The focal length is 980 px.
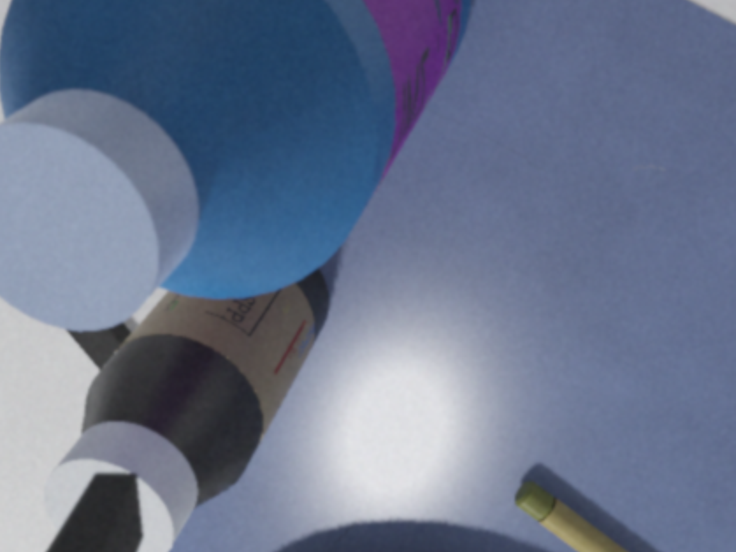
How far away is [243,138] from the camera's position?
0.460 feet

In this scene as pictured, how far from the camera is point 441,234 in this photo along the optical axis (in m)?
0.267

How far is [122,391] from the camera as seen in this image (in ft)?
0.724

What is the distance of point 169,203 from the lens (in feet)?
0.419

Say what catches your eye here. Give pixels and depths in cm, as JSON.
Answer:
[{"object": "bottle", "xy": [209, 87], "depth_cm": 13.8}]

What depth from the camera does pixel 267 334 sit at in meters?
0.248

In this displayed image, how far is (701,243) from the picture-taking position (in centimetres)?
25.0

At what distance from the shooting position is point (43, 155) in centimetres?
12.3
